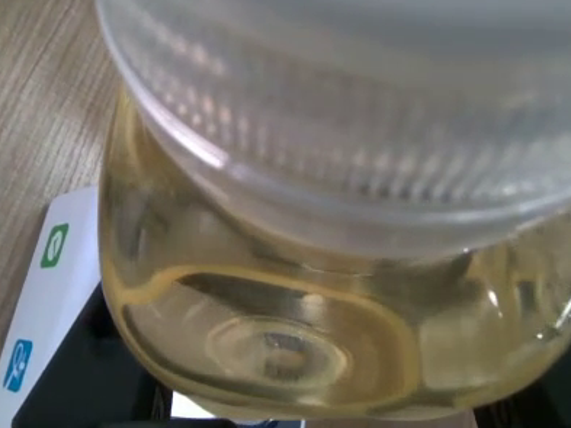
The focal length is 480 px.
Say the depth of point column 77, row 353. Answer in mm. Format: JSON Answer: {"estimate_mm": 77}
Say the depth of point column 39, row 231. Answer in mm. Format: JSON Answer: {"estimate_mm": 202}
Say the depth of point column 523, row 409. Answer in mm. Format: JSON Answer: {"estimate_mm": 73}
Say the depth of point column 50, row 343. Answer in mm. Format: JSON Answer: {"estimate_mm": 157}
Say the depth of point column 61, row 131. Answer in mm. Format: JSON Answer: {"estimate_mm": 216}
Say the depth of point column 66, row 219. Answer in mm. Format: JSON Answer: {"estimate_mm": 183}
